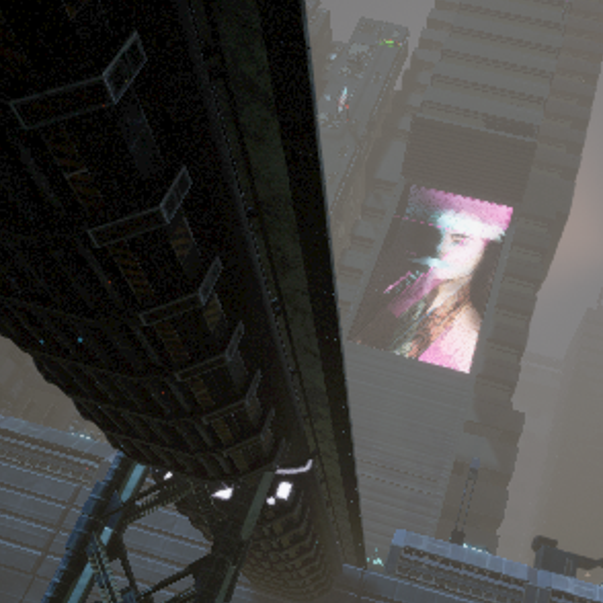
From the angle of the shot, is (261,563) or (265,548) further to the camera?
(261,563)

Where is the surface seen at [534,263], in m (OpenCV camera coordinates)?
(17.69, -2.82, 48.10)

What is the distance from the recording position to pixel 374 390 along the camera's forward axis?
40465 mm

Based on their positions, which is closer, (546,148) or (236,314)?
(236,314)

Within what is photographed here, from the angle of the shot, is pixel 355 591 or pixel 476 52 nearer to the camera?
pixel 355 591

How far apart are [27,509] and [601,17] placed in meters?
65.2

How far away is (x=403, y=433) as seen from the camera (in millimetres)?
38610

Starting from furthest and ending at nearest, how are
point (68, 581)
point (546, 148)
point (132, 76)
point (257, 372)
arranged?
1. point (546, 148)
2. point (68, 581)
3. point (257, 372)
4. point (132, 76)

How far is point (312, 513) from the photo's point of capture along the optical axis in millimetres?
16840

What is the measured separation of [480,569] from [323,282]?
774 inches

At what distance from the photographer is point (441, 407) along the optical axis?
3929cm

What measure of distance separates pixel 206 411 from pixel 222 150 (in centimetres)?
405

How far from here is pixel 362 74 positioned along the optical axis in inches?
2301

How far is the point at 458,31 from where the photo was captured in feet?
178

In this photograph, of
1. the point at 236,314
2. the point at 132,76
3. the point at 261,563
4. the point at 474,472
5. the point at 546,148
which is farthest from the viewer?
the point at 546,148

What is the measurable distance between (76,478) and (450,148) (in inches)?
1343

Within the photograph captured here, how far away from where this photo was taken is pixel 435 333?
2523 inches

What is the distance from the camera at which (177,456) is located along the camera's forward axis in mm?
11534

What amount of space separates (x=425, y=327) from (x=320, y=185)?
58545 mm

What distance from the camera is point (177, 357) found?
823 centimetres

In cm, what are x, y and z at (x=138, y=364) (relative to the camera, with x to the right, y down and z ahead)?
(-190, 80, 828)

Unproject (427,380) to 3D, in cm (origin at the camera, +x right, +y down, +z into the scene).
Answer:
(805, 505, 4042)

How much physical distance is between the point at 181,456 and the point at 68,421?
34857 mm
